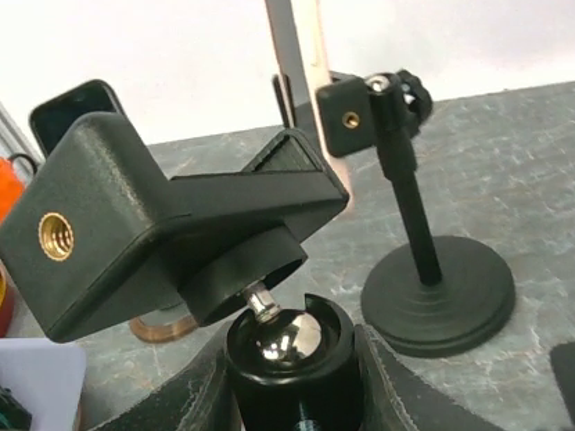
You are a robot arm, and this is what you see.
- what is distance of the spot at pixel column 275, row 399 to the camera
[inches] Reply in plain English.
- The distance from the camera to the spot at pixel column 275, row 399 is 3.6 inches.
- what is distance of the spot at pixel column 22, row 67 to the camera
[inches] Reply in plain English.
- The distance from the camera to the spot at pixel column 22, row 67 is 34.0 inches.
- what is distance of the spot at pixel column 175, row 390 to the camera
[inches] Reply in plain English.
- The distance from the camera to the spot at pixel column 175, row 390 is 3.7 inches.
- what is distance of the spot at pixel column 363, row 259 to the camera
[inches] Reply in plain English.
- The distance from the camera to the spot at pixel column 363, row 259 is 18.2 inches.
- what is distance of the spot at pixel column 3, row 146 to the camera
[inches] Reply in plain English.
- The distance from the camera to the spot at pixel column 3, row 146 is 37.6 inches.
